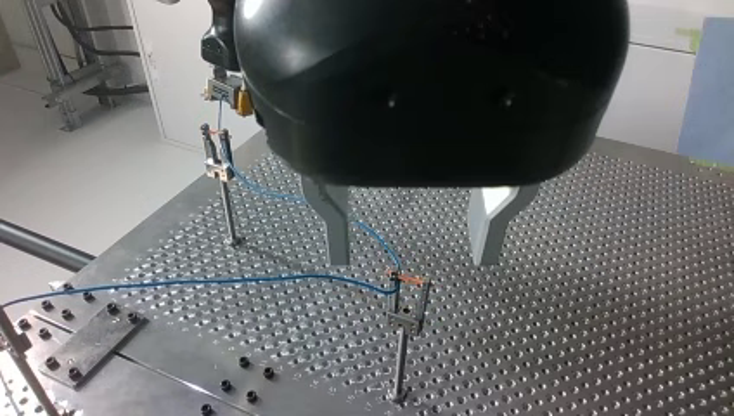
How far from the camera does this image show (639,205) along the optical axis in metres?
0.79

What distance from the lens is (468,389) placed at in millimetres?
533

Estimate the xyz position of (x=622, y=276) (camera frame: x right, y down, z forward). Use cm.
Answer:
(31.9, 7.2, 67.3)

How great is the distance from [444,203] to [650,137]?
855mm

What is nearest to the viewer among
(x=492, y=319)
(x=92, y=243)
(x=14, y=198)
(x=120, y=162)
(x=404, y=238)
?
(x=492, y=319)

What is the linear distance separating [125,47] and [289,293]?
2.09 metres

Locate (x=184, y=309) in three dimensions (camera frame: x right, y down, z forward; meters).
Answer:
(-0.214, 0.103, 0.603)

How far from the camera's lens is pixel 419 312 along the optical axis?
17.32 inches

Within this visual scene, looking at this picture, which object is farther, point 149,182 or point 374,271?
point 149,182

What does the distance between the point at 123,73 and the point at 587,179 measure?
2206 millimetres

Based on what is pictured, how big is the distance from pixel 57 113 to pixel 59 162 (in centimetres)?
42.9

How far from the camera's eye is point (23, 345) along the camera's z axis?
0.41 metres

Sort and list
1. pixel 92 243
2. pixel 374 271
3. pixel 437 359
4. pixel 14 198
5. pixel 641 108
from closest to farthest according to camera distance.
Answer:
pixel 437 359 < pixel 374 271 < pixel 641 108 < pixel 92 243 < pixel 14 198

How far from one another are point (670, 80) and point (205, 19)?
1405mm

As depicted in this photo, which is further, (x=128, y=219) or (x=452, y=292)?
(x=128, y=219)

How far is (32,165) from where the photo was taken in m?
2.07

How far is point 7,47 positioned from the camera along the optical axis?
8.665 ft

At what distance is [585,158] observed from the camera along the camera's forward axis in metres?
0.89

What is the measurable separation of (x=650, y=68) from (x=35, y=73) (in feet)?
9.22

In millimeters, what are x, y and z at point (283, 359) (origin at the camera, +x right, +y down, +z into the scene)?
(-93, 147, 553)

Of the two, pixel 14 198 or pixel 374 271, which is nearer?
pixel 374 271

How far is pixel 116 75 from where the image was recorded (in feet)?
7.83

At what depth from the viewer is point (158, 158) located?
2.12 meters
